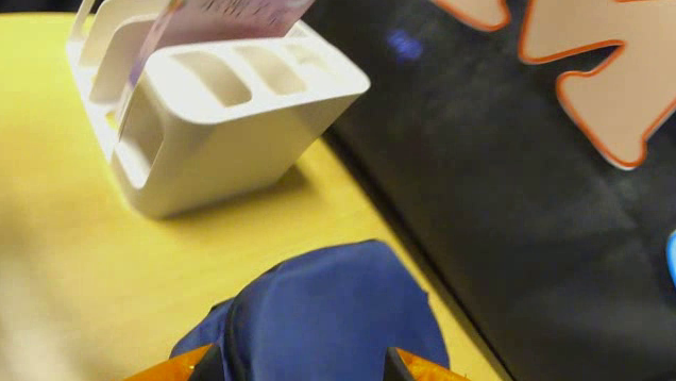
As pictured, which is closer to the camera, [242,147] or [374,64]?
[242,147]

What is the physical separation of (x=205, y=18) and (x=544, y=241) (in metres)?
0.51

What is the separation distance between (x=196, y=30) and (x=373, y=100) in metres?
0.30

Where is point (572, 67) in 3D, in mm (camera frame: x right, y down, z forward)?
(291, -177, 321)

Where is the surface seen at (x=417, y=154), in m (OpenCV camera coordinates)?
(0.118, -0.061, 0.493)

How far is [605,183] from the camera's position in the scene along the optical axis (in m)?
0.34

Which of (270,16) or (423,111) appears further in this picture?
(423,111)

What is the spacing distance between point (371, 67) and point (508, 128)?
225 mm

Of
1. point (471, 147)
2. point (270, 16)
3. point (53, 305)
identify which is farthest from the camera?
point (471, 147)

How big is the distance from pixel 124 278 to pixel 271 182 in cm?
22.4

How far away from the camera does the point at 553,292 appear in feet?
1.37

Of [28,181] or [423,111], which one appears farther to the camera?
[423,111]

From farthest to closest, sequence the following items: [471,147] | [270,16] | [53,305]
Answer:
1. [471,147]
2. [270,16]
3. [53,305]

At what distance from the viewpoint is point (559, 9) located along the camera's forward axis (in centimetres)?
29.5

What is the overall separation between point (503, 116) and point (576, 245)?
226 millimetres

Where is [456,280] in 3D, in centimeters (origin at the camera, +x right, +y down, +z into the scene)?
(19.6, 16.4, 51.5)

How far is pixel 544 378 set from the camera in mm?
461

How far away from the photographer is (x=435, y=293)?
50.0cm

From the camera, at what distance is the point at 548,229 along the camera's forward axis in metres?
0.41

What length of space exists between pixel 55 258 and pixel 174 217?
133 millimetres

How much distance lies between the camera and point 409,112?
47.8 centimetres

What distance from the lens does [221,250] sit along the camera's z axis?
1.070 ft

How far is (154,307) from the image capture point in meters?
0.24
